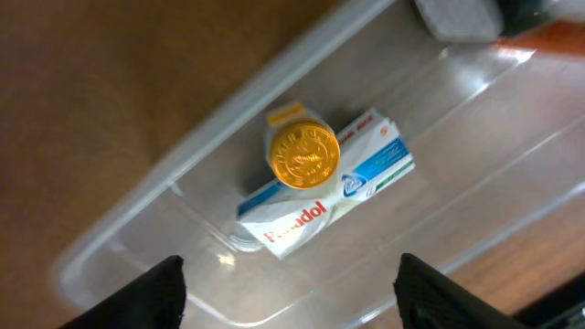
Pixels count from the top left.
What does the gold-lidded balm jar measure across? (Unit: centimetres) Reply in plain English. Maybe 3.9 cm.
If I'm looking through this camera, how far away is the gold-lidded balm jar? (Unit: centimetres) Reply in plain English. The gold-lidded balm jar sits about 16.5 cm away.
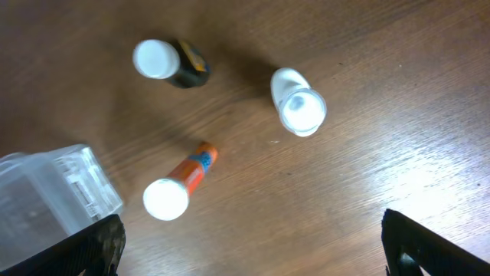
What does the white bottle at <298, 100> measure across? (Unit: centimetres) Reply in plain English. Maybe 2.8 cm.
If I'm looking through this camera, how far away is the white bottle at <298, 100>? (Unit: centimetres) Reply in plain English. The white bottle at <298, 100> sits about 16.4 cm away.
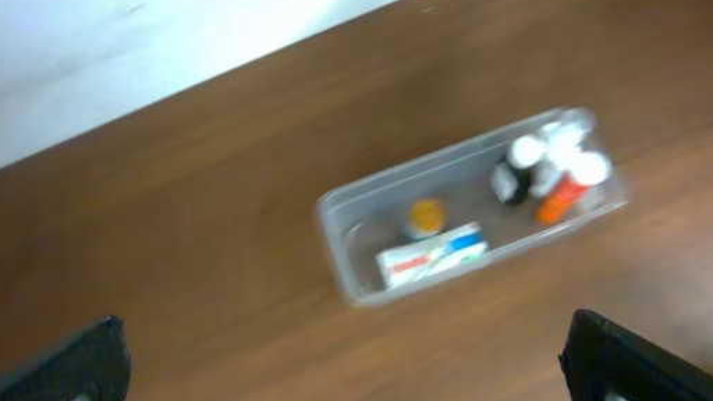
If I'm looking through this camera, how far away is the gold-lidded balm jar? (Unit: centimetres) Reply in plain English. The gold-lidded balm jar sits about 53.3 cm away.
